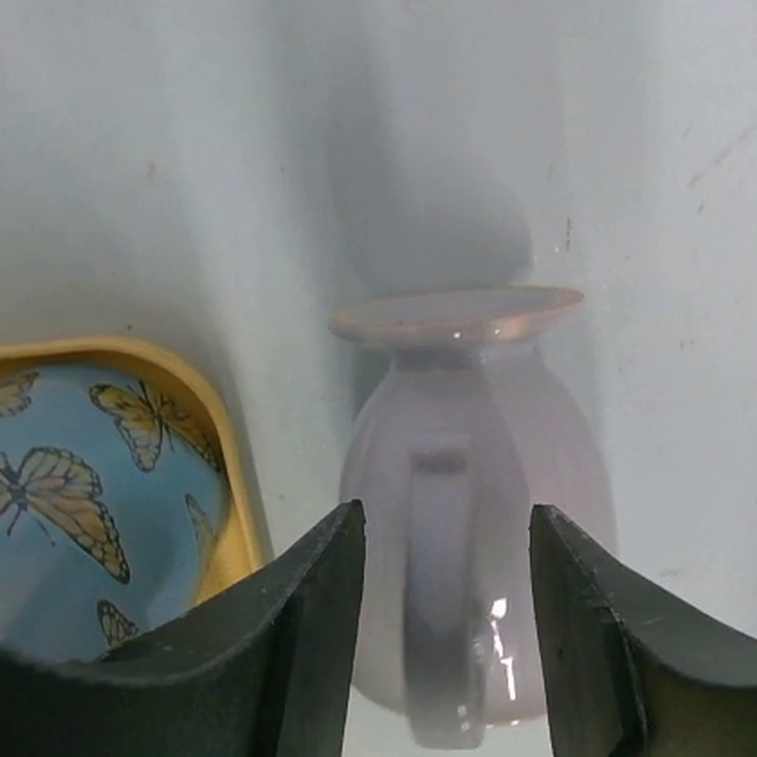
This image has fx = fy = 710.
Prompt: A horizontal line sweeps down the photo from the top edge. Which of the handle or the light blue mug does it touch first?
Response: the light blue mug

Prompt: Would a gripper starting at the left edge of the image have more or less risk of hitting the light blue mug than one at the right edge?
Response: more

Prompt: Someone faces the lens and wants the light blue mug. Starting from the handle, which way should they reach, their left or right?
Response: right

